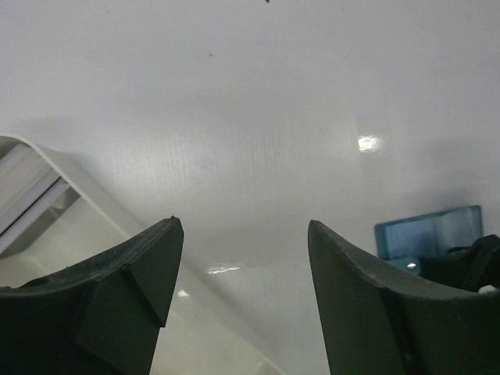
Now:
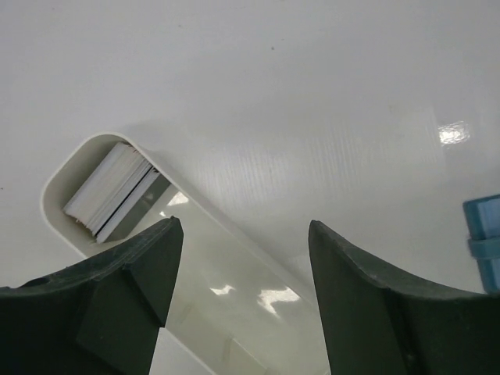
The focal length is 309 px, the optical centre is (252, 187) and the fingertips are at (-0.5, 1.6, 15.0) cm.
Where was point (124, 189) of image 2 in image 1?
[26, 198]
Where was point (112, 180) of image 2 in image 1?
[7, 189]
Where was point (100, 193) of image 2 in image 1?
out of view
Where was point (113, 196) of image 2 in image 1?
[11, 206]
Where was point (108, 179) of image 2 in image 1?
[2, 187]
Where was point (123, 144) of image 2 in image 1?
[24, 148]
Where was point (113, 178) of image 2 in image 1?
[10, 186]
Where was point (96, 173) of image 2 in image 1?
out of view
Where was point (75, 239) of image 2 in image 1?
out of view
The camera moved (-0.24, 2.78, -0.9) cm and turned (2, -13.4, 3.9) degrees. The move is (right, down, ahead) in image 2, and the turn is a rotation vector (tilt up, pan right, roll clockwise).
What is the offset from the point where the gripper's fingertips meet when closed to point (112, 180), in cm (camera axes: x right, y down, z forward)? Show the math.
Match in image 1: (7, 189)
Lens distortion: small
Without the rotation = (7, 189) rotated by (-2, 13.4, -3.9) degrees = (108, 211)
Shift in y = 211 − 180 = 31 px
Pixels from centre = 211 − 187 = 24 px
Depth = (focal length × move down − pixels from centre × move ahead) ÷ shift = (309 × 2.78 − 24 × (-0.9)) ÷ 31 = (859.02 − (-21.6)) ÷ 31 = 880.62 ÷ 31 = 28.4 cm
Right of the camera = (x − centre x) × depth ÷ focal length = (112 − 252) × 28.4 ÷ 309 = -12.9 cm
Down from the camera = (y − centre y) × depth ÷ focal length = (180 − 187) × 28.4 ÷ 309 = -0.6 cm
From the fingertips = (right, down, depth) − fingertips = (-12.9, -0.6, 28.4) − (-0.5, 1.6, 15.0) = (-12.4, -2.2, 13.4) cm
Between the fingers? no
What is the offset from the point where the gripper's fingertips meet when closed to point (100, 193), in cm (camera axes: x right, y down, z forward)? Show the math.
Match in image 1: out of view, so can't triangulate
Depth ≈ 28.0 cm
Right of the camera = (x − centre x) × depth ÷ focal length = (100 − 252) × 28.0 ÷ 309 = -13.8 cm
Down from the camera = (y − centre y) × depth ÷ focal length = (193 − 187) × 28.0 ÷ 309 = 0.5 cm
From the fingertips = (right, down, depth) − fingertips = (-13.8, 0.5, 28.0) − (-0.5, 1.6, 15.0) = (-13.3, -1.1, 13.0) cm
Between the fingers? no
